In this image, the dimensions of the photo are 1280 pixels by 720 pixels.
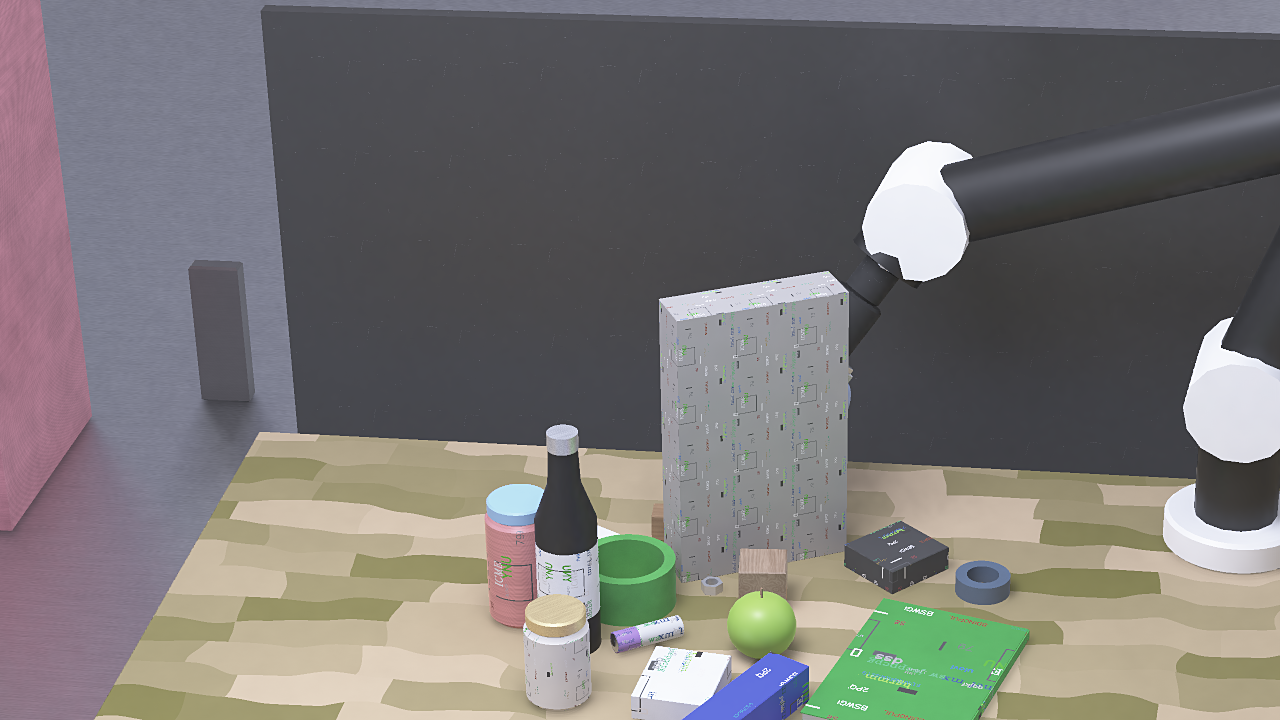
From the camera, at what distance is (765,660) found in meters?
2.61

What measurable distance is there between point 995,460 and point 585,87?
0.64 metres

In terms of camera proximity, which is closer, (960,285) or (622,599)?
(622,599)

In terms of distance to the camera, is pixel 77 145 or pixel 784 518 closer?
pixel 784 518

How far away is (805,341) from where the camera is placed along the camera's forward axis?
2.74 m

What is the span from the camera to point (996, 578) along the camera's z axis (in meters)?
2.79

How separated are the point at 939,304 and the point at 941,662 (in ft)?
1.96

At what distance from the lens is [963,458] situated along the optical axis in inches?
126.50

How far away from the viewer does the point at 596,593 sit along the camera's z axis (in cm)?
268.0

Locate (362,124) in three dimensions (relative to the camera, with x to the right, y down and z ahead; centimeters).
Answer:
(-31.2, -26.4, 313.8)

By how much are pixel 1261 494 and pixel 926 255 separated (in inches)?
16.22

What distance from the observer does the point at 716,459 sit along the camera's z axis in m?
2.76

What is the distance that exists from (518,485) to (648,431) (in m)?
0.54

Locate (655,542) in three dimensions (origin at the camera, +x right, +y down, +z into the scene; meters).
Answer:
(0.015, 0.182, 2.791)

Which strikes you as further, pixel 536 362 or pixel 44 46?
pixel 44 46

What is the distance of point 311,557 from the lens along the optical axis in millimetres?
2876

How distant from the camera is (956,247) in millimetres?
2839
